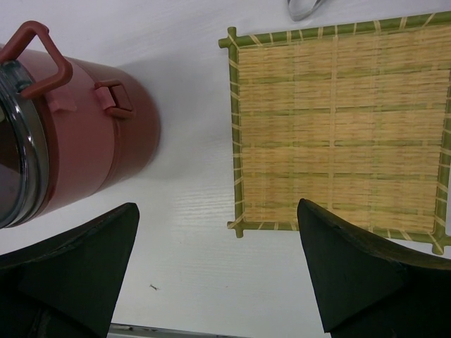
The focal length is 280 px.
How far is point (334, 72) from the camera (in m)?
0.272
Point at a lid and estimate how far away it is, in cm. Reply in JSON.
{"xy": [24, 155], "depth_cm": 17.8}
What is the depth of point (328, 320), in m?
0.107
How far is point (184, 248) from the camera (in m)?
0.377
